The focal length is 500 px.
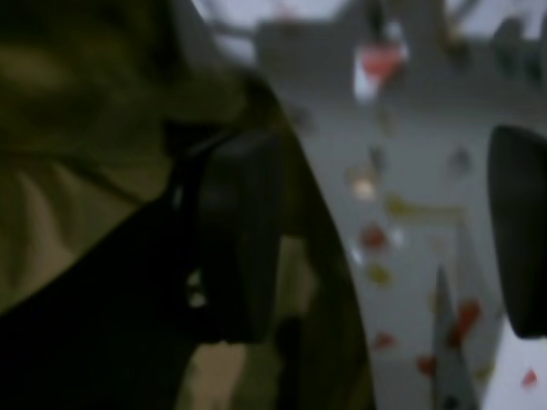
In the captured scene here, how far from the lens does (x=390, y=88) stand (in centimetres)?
16.0

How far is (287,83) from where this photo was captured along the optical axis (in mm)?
162

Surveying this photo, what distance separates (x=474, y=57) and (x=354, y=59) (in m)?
0.041

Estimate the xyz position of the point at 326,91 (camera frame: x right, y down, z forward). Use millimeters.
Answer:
(18, -37, 162)

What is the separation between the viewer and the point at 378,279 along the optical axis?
0.173m

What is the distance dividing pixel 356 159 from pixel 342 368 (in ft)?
0.247

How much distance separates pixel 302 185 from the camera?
16.8 cm

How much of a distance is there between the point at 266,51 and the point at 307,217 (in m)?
0.056

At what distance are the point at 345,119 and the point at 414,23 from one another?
0.039 metres

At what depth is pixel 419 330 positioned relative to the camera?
0.578 feet

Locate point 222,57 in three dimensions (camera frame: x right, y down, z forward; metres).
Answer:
(-0.015, -0.047, 0.162)

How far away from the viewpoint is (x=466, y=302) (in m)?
0.173

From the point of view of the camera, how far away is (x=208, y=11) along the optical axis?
0.159 meters

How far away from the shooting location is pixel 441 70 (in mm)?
157

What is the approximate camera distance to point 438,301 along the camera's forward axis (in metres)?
0.173

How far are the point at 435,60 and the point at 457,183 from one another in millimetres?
43

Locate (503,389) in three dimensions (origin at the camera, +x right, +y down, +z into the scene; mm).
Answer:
(87, 71, 178)
